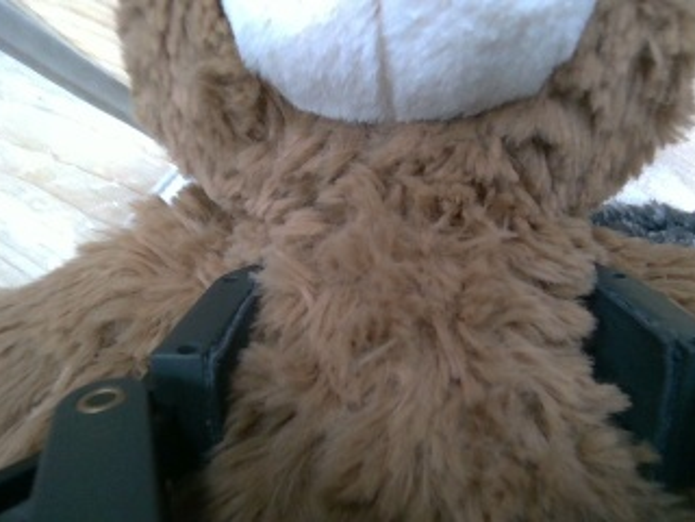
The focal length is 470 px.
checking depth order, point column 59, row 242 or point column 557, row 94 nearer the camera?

Point column 557, row 94

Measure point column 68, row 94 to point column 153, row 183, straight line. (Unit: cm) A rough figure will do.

5 centimetres

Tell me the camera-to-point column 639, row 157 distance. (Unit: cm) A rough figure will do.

9 centimetres

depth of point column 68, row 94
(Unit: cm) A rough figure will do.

20 centimetres

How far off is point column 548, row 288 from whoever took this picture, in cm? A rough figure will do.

8 centimetres

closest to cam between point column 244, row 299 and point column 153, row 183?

Point column 244, row 299

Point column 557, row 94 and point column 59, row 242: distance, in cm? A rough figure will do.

18 centimetres

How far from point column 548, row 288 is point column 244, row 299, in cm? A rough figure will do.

5 centimetres

